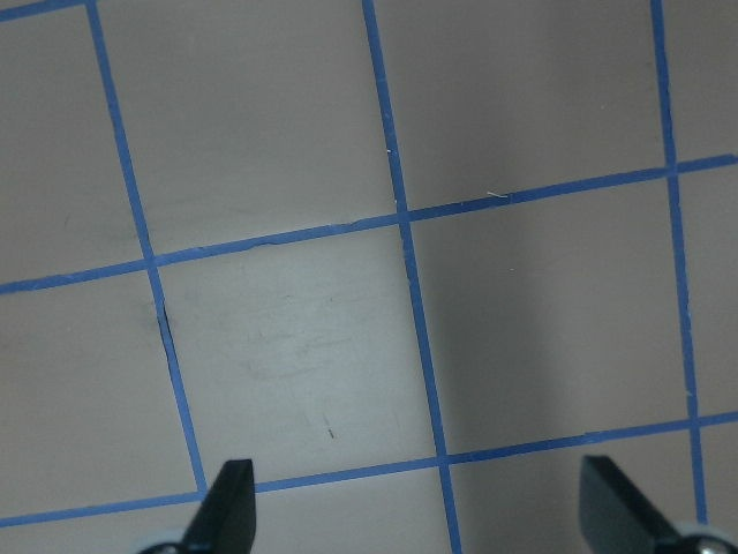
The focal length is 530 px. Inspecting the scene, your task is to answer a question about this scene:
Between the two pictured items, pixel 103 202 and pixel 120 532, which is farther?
pixel 120 532

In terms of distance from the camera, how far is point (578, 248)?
1.591 ft

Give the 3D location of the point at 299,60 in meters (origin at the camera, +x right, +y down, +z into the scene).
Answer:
(-0.066, -0.189, 0.469)

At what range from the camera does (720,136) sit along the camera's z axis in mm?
466

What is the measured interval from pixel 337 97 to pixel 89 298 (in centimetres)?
30.0

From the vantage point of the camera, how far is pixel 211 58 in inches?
18.55

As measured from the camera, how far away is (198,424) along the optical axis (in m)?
0.522

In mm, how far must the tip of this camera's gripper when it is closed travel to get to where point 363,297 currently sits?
341

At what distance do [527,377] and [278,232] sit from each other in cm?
27.1

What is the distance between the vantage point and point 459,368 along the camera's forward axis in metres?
0.505

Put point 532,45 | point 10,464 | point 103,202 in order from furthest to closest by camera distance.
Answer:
1. point 10,464
2. point 103,202
3. point 532,45

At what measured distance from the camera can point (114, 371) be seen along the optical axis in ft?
1.697

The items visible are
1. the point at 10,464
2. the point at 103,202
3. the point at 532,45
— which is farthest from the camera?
the point at 10,464

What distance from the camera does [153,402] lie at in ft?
1.708

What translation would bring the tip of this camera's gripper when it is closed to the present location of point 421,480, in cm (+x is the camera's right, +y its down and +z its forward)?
(3.5, 14.2, 36.3)

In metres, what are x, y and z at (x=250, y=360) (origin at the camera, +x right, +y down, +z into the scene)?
(-0.118, 0.081, 0.511)

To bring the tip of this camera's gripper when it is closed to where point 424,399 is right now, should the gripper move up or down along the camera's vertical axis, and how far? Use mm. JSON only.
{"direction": "down", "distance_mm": 60}

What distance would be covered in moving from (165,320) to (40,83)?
240mm

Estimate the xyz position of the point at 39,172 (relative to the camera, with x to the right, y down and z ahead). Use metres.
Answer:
(-0.309, -0.096, 0.491)

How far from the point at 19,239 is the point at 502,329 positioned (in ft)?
1.517

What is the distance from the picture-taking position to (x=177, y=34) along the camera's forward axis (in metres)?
0.469

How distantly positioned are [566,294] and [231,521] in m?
0.427

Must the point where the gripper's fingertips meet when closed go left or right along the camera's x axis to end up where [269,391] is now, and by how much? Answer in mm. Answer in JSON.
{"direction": "left", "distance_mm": 113}

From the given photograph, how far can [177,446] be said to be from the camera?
527mm

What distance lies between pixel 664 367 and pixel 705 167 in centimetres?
18.5

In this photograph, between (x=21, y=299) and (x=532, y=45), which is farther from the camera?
(x=21, y=299)
